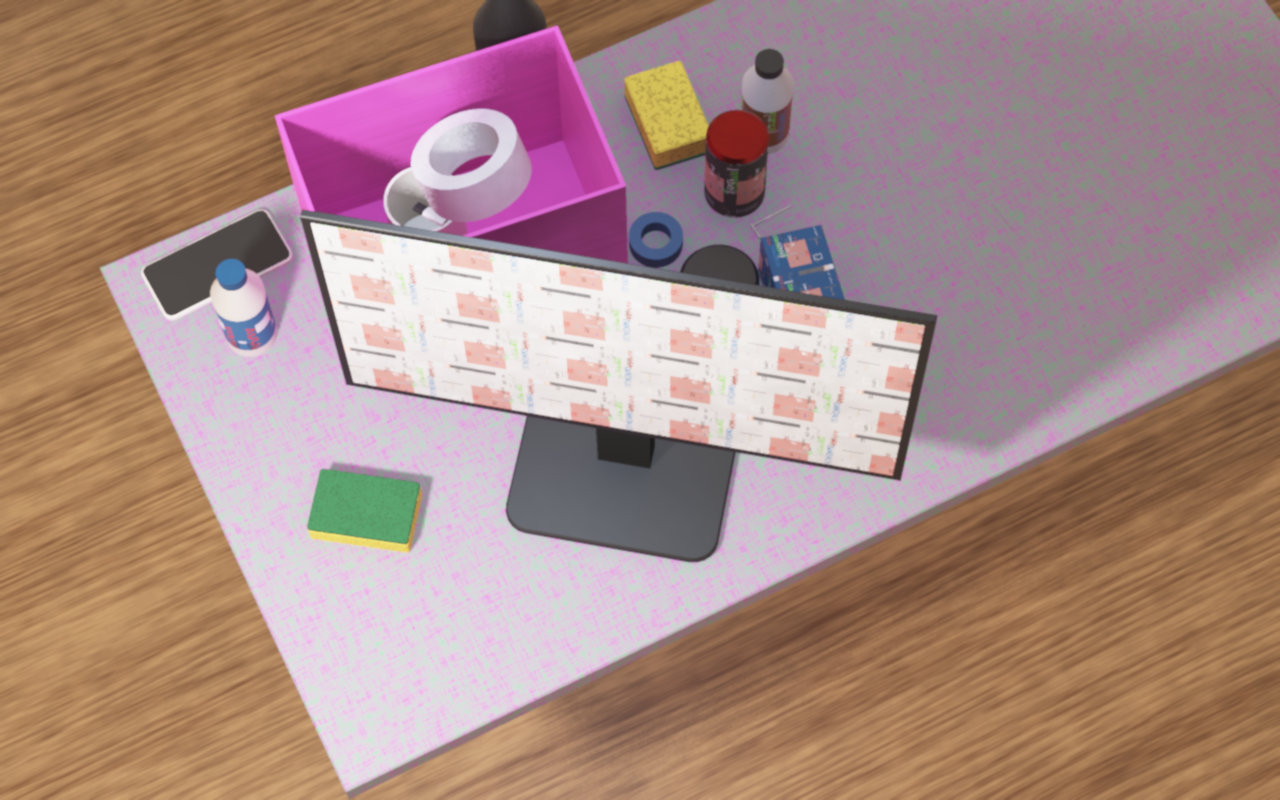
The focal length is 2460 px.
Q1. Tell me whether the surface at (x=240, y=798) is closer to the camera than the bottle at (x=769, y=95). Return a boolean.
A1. false

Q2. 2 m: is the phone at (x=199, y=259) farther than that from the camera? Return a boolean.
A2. true

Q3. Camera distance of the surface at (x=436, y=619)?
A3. From the viewpoint of this photo, the surface at (x=436, y=619) is 2.47 m away.

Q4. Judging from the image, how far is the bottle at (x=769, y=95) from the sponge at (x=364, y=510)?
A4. The bottle at (x=769, y=95) and the sponge at (x=364, y=510) are 0.61 m apart.

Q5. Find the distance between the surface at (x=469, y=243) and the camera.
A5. From where the picture was taken, the surface at (x=469, y=243) is about 2.13 m away.

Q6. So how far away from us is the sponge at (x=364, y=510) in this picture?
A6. In this image, the depth of the sponge at (x=364, y=510) is roughly 2.49 m.

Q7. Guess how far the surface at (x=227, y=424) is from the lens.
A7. From where the picture was taken, the surface at (x=227, y=424) is about 2.56 m away.

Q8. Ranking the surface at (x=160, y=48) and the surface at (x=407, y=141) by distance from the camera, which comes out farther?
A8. Measured from the camera, the farther of the surface at (x=160, y=48) and the surface at (x=407, y=141) is the surface at (x=160, y=48).

